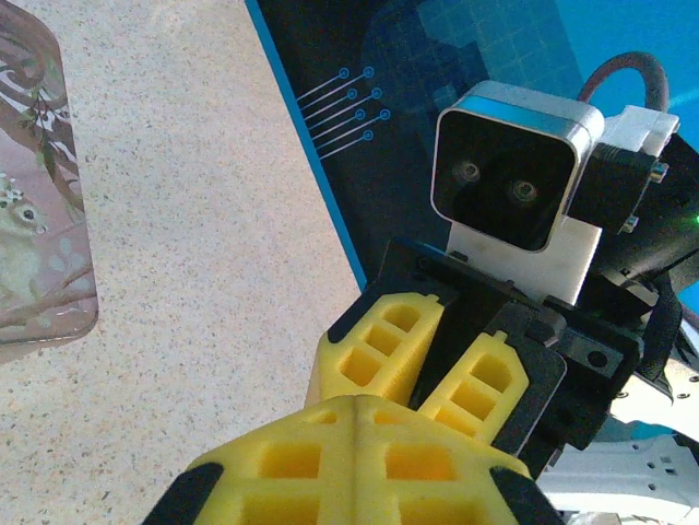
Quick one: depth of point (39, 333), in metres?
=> Approximately 0.179 m
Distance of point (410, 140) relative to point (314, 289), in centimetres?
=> Approximately 30.0 cm
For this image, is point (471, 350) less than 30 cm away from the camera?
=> Yes
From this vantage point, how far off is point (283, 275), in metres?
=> Approximately 0.516 m
